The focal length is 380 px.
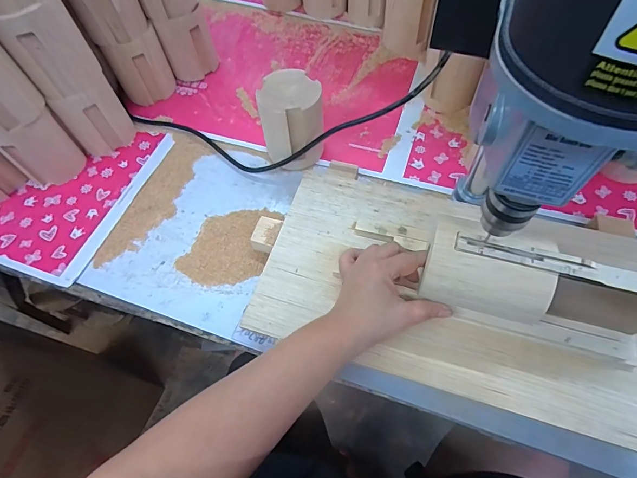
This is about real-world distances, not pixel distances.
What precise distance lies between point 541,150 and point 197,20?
1.794 feet

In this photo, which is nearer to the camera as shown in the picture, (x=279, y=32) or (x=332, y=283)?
(x=332, y=283)

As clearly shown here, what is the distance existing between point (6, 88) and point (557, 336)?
63.2 centimetres

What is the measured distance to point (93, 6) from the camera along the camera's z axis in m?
0.478

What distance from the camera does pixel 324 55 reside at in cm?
63.8

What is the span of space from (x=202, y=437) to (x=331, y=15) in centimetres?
68.2

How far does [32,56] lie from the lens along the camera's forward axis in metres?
0.429

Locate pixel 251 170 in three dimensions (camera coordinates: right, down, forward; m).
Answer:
(-0.094, -0.095, 0.525)

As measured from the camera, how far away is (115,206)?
50.6 centimetres

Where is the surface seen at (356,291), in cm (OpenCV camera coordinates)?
(3.5, 4.7, 34.0)

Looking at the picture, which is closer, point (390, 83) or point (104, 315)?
point (390, 83)

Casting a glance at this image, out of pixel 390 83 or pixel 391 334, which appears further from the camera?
pixel 390 83

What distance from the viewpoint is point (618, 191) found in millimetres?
472

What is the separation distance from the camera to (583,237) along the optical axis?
0.417 m

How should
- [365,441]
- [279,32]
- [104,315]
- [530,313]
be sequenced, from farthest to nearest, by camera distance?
[104,315] > [365,441] > [279,32] > [530,313]

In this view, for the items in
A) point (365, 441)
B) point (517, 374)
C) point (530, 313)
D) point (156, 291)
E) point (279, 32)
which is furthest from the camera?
point (365, 441)

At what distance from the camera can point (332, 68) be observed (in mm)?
619

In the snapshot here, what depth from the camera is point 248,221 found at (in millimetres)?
479

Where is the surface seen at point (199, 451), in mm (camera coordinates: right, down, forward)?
(-81, 143, 254)

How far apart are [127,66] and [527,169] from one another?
21.97 inches

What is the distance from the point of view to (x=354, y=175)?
0.477m

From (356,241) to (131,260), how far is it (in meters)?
0.276

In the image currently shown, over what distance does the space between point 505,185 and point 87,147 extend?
55.3 cm
